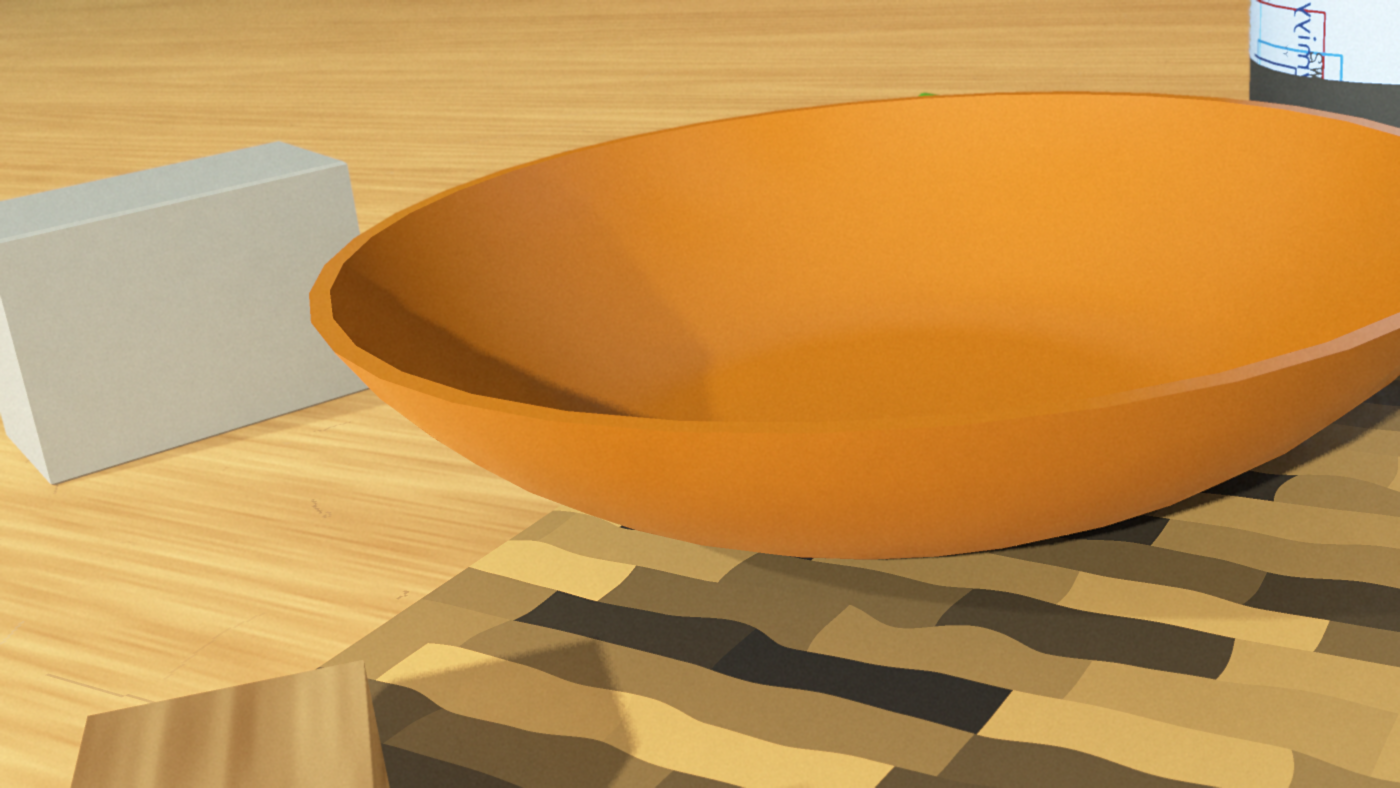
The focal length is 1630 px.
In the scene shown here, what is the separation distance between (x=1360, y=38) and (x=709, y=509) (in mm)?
164

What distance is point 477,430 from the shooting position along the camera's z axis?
0.624ft

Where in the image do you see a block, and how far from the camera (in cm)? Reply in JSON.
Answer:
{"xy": [168, 305], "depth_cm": 28.2}

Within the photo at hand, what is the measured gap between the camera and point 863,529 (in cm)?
18.6

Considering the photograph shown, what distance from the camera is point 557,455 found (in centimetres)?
18.5

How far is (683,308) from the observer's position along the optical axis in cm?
29.9

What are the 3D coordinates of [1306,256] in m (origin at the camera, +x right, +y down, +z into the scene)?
(0.097, -0.022, 0.261)

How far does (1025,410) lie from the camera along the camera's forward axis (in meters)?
0.17

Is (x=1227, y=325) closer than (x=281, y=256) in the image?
Yes

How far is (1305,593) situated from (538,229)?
15.1 centimetres

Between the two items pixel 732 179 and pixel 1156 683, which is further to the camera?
pixel 732 179

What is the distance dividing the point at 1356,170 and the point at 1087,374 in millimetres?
53

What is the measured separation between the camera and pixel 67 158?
1.862ft

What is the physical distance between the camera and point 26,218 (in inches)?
10.90

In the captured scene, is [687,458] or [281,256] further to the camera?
[281,256]

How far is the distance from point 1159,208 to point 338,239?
0.15 metres

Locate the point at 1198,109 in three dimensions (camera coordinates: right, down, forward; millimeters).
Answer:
(89, -51, 293)

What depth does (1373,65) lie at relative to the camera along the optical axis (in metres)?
0.28
